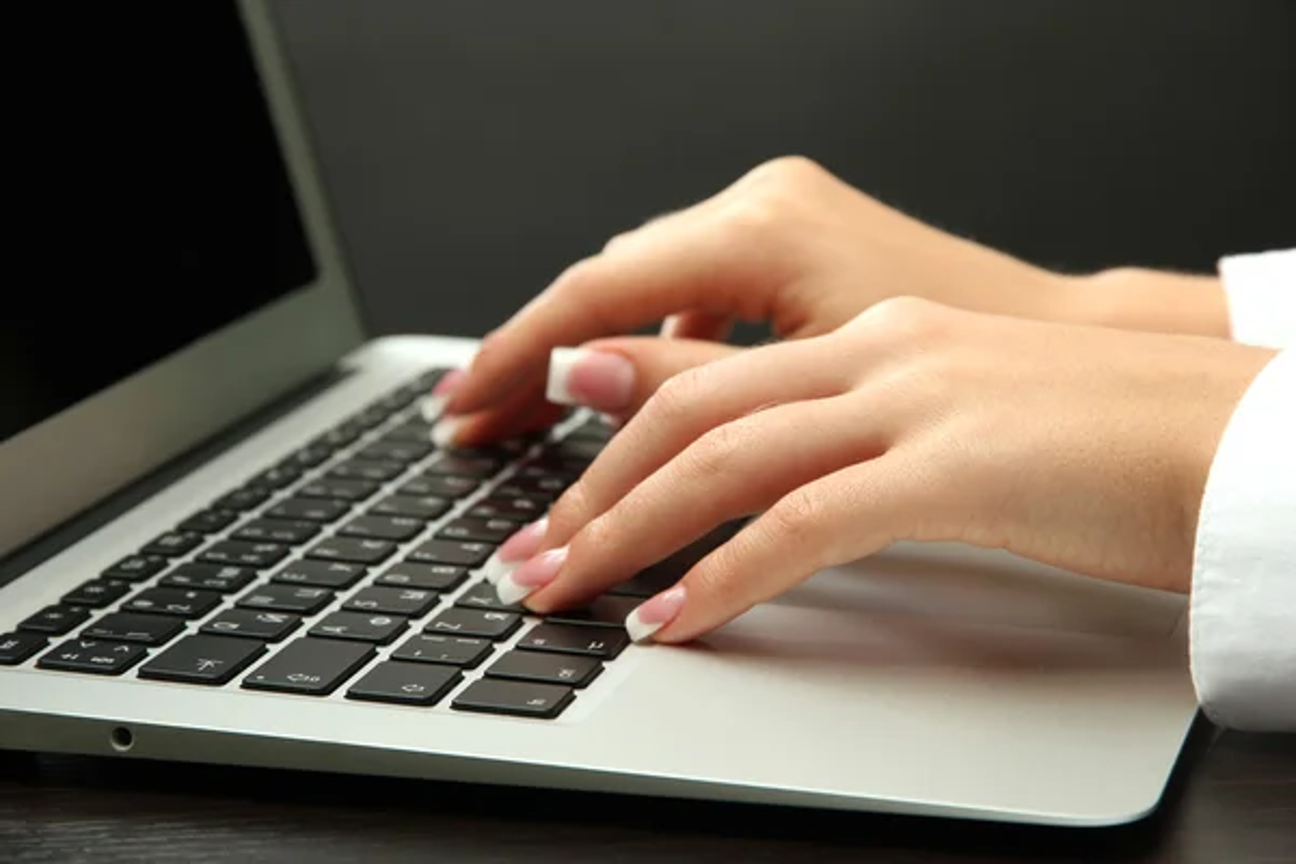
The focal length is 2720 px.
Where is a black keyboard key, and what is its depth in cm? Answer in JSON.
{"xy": [309, 666], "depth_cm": 49.0}
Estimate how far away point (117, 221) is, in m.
0.625
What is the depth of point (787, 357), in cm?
52.5
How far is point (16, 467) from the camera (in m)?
0.562
